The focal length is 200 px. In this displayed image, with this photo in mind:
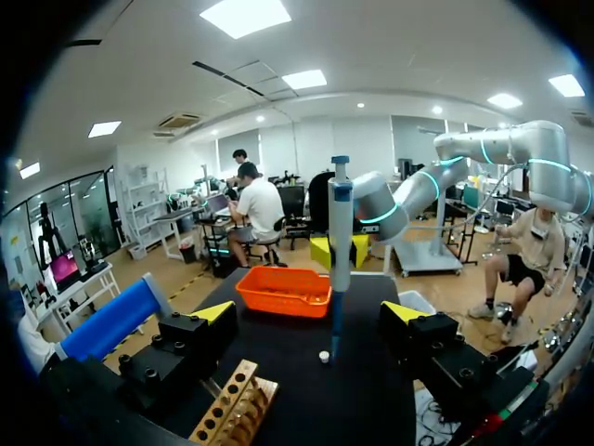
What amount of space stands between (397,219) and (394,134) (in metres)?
5.19

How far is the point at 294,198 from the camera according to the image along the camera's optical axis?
3349 mm

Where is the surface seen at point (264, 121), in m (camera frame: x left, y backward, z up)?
(1.072, -4.394, 2.835)

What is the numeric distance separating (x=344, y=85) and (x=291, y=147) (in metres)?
2.62

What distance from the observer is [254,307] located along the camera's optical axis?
0.59m

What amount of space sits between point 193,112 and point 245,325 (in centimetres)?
400.1

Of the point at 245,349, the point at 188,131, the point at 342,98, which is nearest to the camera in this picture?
the point at 245,349

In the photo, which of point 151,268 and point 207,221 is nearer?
point 207,221

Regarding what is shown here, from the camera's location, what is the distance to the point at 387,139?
4467 millimetres

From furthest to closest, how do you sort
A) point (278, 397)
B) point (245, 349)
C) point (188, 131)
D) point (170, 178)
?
point (170, 178) → point (188, 131) → point (245, 349) → point (278, 397)

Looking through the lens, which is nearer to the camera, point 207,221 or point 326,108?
point 207,221

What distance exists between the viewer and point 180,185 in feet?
15.10

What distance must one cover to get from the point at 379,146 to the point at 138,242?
20.373 feet

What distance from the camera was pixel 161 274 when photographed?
2.38 m

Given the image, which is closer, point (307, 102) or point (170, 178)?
point (307, 102)

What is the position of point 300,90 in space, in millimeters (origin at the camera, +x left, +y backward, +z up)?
(104, -2871, 2534)

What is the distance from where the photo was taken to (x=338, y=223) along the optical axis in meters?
0.18

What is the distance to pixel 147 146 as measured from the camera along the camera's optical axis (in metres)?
3.33

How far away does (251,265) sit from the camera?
8.503 ft

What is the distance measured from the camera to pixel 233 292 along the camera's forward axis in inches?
27.56

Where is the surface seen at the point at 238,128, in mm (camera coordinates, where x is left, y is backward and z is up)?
(1848, -4683, 2855)

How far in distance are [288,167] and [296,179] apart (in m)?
0.77

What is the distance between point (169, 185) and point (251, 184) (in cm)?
391.9
